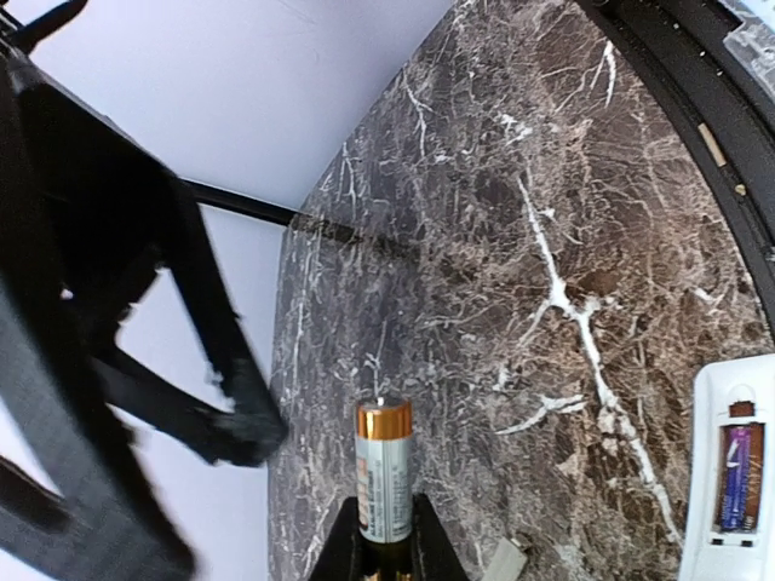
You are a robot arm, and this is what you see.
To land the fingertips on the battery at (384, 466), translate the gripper 0.1 centimeters to the left, 3.1 centimeters up and 1.2 centimeters back.
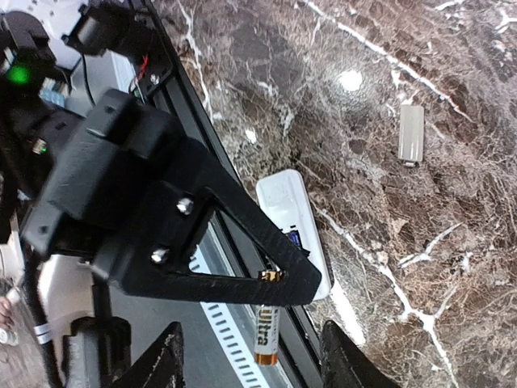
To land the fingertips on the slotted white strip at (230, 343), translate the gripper 2.6 centimeters to the left, 21.5 centimeters down and 13.9 centimeters forward.
